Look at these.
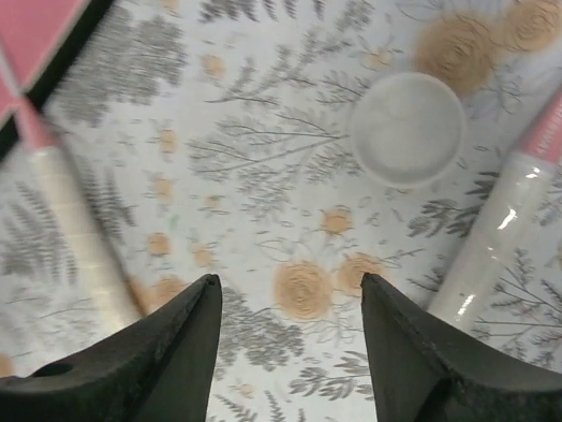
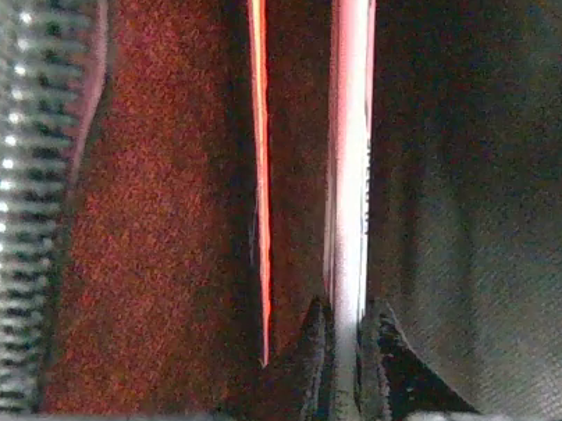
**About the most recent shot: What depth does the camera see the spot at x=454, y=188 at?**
Around 203 mm.

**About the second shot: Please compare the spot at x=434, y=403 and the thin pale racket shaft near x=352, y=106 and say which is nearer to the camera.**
The spot at x=434, y=403.

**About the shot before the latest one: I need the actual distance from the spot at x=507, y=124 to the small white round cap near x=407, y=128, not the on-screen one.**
Around 54 mm.

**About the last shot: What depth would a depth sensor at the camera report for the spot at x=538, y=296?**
Around 192 mm.

